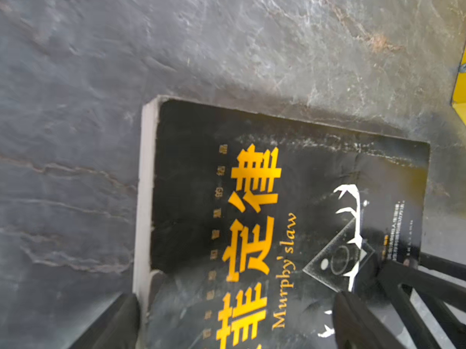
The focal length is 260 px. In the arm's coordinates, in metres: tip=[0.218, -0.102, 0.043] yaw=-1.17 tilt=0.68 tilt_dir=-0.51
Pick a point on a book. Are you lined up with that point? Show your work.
Book: at (278, 207)
Spot straight below the gripper: (212, 295)
Error right in the image ≈ 0.035 m
Error up in the image ≈ 0.030 m
Image right, in the arm's axes = (cos(yaw), sin(yaw)) = (cos(-1.17), sin(-1.17)) = (0.390, -0.921)
Image up, in the arm's axes = (-sin(yaw), cos(yaw)) = (0.921, 0.390)
Move = error right × image right + error up × image up = 0.035 × (0.390, -0.921) + 0.030 × (0.921, 0.390) = (0.041, -0.021) m
Goal = tip + move = (0.218, -0.102) + (0.041, -0.021) = (0.259, -0.123) m
Distance to move = √(0.041² + (-0.021)²) = 0.046 m
Lined up (within 0.02 m)? 0.046 ≥ 0.02, so no
